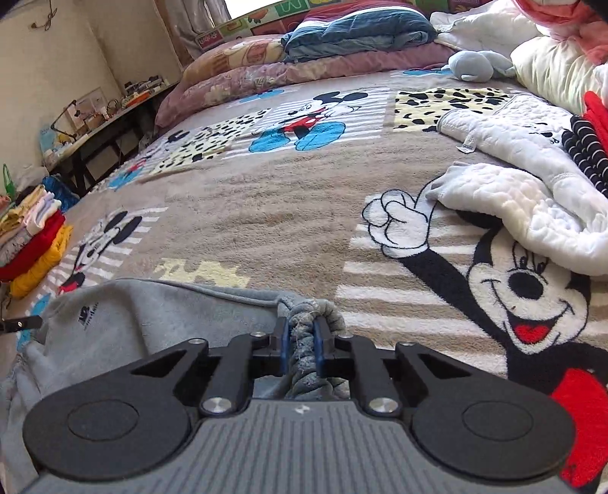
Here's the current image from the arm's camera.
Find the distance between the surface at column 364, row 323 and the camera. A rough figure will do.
About 18 centimeters
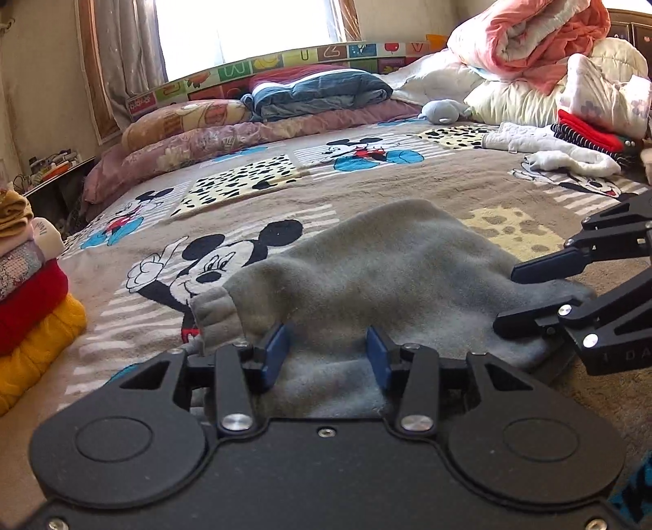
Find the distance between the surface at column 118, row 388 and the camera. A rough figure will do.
About 6 centimeters
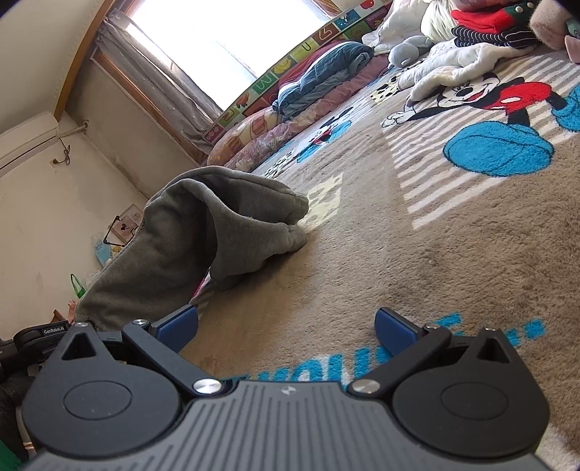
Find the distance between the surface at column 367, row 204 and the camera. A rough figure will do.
About 27 centimeters
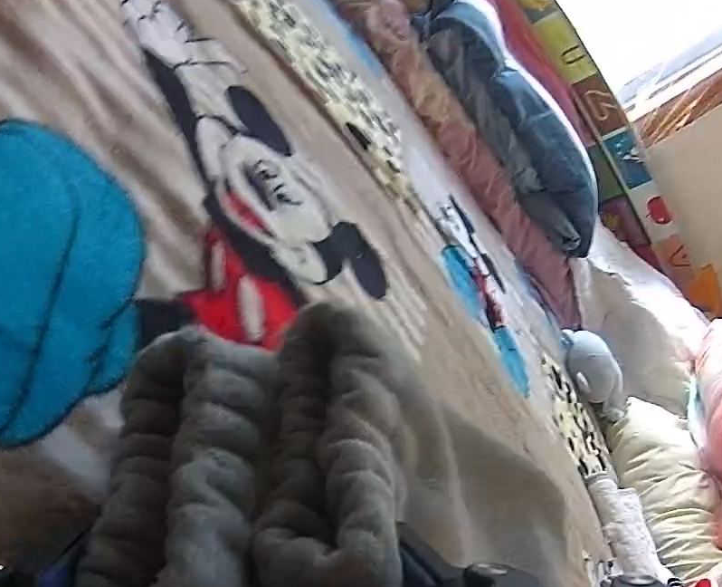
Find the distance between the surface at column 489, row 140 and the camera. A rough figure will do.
About 126 centimeters
